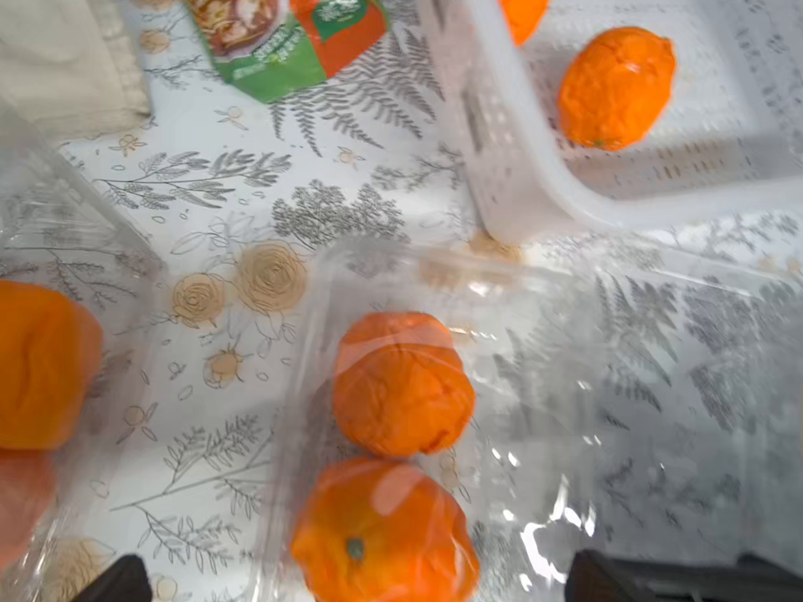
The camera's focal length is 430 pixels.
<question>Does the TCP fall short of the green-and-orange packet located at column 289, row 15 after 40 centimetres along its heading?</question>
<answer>no</answer>
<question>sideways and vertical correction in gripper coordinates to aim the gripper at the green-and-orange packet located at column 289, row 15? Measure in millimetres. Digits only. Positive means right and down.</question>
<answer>[-42, -130]</answer>
